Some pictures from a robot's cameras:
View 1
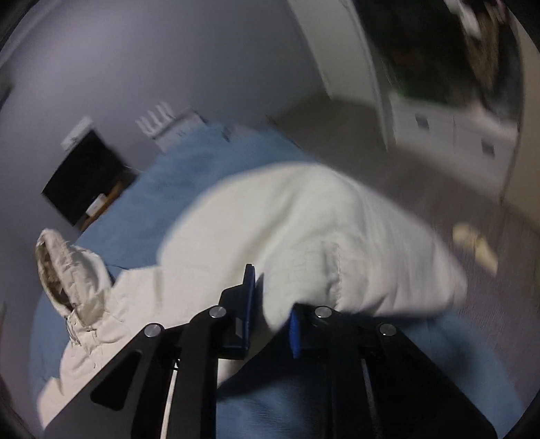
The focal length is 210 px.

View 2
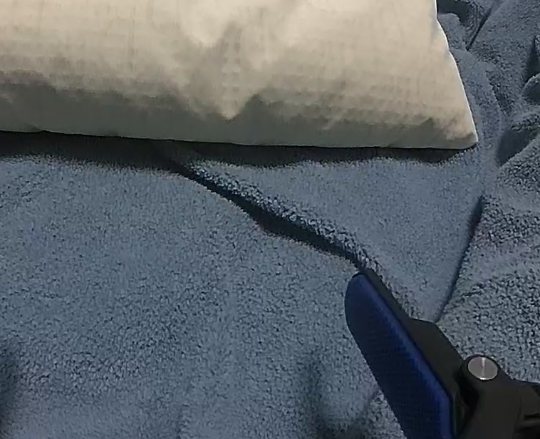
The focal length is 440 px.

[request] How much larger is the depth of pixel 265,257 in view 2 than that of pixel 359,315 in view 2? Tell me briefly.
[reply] By about 0.048 m.
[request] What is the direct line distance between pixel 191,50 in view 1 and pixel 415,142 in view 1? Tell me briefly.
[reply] Looks like 1.642 m.
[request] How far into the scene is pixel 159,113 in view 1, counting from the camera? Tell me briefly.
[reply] 1.286 m from the camera.
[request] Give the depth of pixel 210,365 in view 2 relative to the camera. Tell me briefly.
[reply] Roughly 0.132 m from the viewpoint.
